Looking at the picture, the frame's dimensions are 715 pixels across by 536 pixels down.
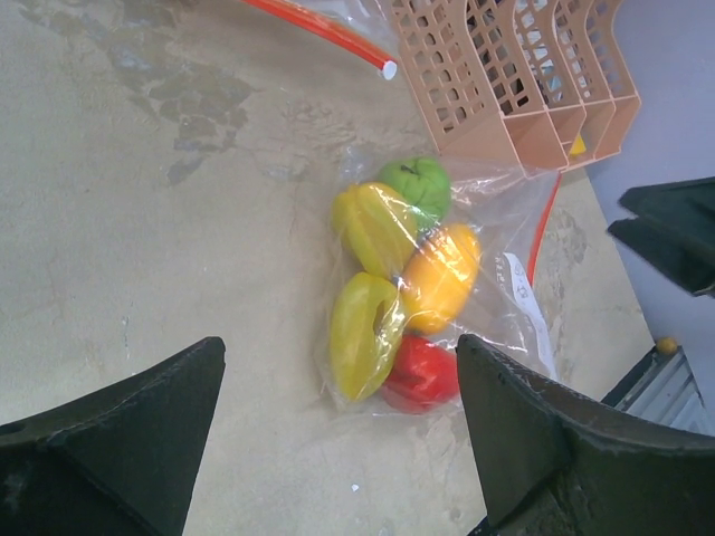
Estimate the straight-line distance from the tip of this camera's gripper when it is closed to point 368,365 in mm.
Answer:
175

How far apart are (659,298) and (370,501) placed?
56.1 cm

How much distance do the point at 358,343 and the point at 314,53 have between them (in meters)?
0.284

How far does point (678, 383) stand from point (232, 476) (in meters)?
0.658

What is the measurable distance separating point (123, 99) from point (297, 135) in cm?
13.7

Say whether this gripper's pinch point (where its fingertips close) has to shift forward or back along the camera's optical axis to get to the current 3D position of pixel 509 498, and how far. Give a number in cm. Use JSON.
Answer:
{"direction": "back", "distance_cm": 4.9}

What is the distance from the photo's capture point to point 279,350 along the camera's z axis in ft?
1.090

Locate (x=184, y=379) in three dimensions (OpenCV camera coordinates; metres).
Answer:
(-0.047, 0.028, 0.115)

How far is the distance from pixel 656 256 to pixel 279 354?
1.023ft

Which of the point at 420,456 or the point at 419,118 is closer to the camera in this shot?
the point at 420,456

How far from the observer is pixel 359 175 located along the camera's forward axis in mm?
411

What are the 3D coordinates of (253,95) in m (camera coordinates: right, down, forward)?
(-0.094, -0.151, 0.369)

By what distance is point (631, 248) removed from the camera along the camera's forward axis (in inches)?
14.37

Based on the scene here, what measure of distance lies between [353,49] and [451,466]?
36.1 cm

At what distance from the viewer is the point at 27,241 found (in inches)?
10.30

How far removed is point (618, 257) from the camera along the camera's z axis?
64.0cm

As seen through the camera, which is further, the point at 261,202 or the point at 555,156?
the point at 555,156

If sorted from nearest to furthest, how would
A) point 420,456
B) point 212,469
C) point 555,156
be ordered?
point 212,469
point 420,456
point 555,156

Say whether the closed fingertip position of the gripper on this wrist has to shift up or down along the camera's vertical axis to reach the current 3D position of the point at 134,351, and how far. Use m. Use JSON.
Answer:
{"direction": "down", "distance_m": 0.027}

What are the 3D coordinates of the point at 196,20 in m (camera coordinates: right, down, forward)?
(-0.138, -0.208, 0.356)

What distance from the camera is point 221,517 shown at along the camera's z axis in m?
0.285

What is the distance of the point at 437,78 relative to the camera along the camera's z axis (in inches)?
17.55

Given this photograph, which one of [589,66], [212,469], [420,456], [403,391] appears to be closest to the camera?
[212,469]

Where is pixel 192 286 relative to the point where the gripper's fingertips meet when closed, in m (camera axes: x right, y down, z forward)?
(-0.113, -0.014, 0.160)

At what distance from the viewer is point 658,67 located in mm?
576

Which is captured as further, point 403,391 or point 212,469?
point 403,391

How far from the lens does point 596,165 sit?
26.39 inches
